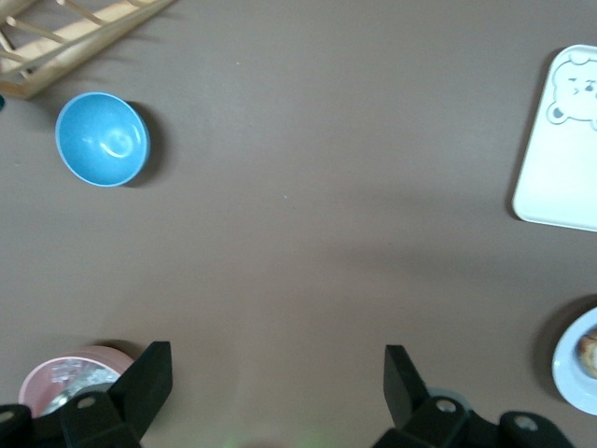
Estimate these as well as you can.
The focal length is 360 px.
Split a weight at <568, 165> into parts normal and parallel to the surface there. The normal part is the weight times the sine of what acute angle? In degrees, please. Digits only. 89
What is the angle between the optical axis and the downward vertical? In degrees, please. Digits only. 11
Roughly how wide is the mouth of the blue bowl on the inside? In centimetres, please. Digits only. 12.3
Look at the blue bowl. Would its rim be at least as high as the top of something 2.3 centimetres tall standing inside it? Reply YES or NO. YES
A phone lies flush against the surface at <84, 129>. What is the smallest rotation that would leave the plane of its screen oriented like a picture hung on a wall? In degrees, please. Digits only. 49
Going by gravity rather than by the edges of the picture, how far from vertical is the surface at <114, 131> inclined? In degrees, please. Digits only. 80
